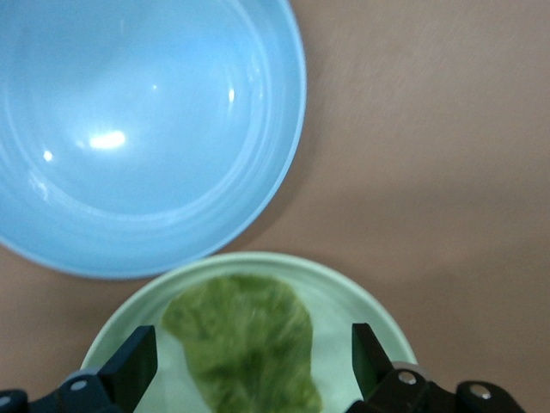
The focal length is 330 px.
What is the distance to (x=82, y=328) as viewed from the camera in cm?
20.1

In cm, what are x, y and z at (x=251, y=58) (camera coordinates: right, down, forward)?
(-1.5, -8.4, 18.7)

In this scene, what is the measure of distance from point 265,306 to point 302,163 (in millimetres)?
86

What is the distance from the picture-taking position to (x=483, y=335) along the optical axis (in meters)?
0.209

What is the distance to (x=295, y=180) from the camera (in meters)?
0.199

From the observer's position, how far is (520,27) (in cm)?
19.6

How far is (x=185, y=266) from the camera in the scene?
0.175 meters

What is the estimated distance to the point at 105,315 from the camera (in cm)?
20.1

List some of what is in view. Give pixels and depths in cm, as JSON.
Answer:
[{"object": "lettuce", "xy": [246, 341], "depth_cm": 19.0}, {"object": "green plate", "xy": [365, 297], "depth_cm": 17.7}]

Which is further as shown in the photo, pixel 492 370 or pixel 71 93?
pixel 492 370

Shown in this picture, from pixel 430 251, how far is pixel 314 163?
90 mm

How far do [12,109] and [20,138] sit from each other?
0.052 feet

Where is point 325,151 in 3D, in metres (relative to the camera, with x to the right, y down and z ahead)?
(0.029, -0.034, 0.198)

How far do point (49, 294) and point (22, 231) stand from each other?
0.045 metres

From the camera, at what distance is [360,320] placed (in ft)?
0.628

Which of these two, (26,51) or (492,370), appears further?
(492,370)

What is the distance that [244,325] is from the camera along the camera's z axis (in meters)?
0.190
